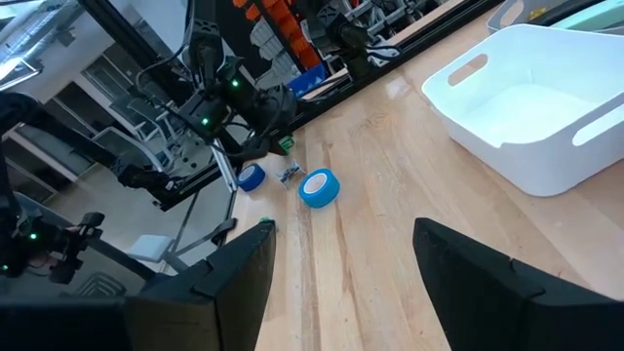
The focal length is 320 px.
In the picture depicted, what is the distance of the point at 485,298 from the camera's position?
2.68 inches

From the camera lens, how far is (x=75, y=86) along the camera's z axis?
175.07 inches

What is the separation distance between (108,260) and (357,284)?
1194 millimetres

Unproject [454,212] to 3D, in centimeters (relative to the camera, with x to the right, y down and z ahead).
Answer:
(15.5, 3.8, 34.5)

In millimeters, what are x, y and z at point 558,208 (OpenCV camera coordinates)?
(223, 28, 285)

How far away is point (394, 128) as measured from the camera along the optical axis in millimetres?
524

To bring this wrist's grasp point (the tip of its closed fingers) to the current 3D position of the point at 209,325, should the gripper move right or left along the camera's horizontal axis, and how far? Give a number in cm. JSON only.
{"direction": "left", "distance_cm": 2.9}

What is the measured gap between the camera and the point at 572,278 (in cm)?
24.3

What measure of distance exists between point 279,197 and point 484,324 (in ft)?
1.70

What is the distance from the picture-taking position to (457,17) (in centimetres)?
64.6

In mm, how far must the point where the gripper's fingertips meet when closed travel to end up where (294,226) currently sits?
387

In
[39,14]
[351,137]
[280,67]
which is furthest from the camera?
[39,14]

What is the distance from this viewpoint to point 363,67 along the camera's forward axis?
2.251 feet

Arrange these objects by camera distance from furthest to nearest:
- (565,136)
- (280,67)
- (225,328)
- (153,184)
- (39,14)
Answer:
(39,14) → (280,67) → (153,184) → (565,136) → (225,328)

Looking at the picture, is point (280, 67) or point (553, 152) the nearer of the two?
point (553, 152)

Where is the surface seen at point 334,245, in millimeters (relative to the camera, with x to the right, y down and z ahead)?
(28, 88, 413)

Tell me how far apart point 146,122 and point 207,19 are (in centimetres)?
378.3

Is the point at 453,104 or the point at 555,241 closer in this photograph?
the point at 555,241

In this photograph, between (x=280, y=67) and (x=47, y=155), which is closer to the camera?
(x=280, y=67)

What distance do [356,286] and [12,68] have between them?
5.97m

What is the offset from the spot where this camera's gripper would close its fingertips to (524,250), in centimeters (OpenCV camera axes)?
(17.6, 4.6, 16.8)

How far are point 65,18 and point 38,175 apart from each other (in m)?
2.18

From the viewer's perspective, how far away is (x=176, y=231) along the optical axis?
111.30 inches

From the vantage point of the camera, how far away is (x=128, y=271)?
123.1cm

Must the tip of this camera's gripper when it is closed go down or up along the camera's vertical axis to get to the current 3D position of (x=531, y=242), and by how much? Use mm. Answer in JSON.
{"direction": "down", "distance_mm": 39}

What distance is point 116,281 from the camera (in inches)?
47.47

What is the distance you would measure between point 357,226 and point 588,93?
29.4 cm
